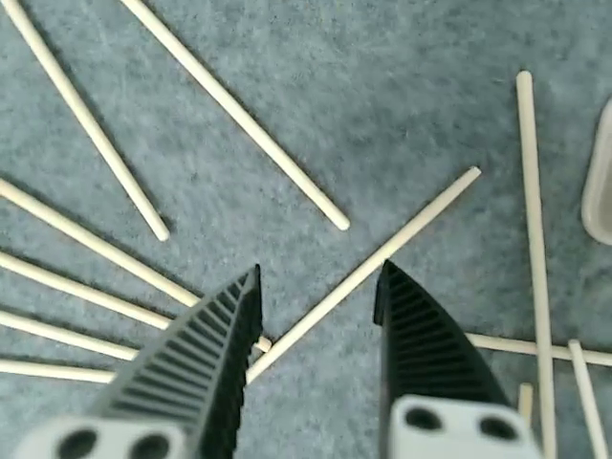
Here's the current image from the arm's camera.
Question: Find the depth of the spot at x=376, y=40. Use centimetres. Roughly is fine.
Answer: 18 centimetres.

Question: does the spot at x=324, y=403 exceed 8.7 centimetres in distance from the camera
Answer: Yep.

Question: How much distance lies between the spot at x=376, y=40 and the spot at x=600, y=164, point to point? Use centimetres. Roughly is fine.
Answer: 11 centimetres.

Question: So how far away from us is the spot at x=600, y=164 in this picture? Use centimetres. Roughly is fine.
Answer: 19 centimetres.

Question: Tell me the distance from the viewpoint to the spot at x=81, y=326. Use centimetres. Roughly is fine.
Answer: 21 centimetres.

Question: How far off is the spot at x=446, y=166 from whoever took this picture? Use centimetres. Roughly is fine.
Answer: 19 centimetres.

